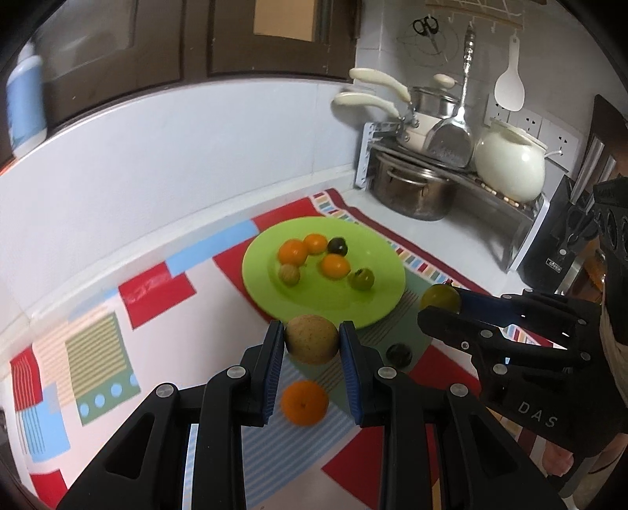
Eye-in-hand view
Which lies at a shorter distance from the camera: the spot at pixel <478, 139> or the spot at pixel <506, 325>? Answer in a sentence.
Out of the spot at pixel <478, 139> and the spot at pixel <506, 325>, closest to the camera is the spot at pixel <506, 325>.

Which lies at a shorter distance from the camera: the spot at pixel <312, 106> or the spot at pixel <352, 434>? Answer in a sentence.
Out of the spot at pixel <312, 106> and the spot at pixel <352, 434>, closest to the camera is the spot at pixel <352, 434>.

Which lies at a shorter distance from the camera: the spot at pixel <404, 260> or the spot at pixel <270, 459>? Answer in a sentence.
Out of the spot at pixel <404, 260> and the spot at pixel <270, 459>, closest to the camera is the spot at pixel <270, 459>.

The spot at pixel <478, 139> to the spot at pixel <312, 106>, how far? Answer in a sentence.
In the real scene, the spot at pixel <478, 139> and the spot at pixel <312, 106> are separated by 31.4 cm, point to point.

